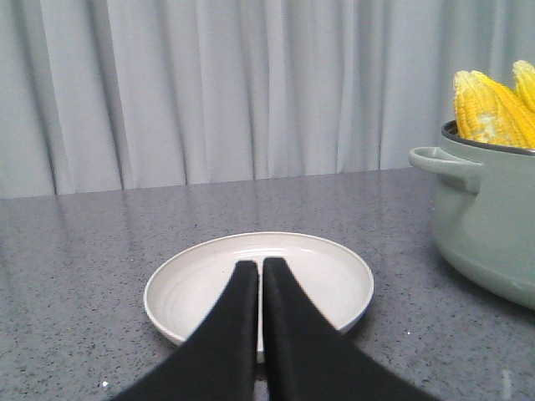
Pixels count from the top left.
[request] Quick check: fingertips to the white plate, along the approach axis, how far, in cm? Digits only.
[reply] 22.1
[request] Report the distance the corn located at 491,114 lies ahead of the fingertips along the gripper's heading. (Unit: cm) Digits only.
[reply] 26.5
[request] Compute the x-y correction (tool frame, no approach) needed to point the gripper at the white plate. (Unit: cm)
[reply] left 6.4, then down 16.3
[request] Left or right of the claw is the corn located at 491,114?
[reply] right
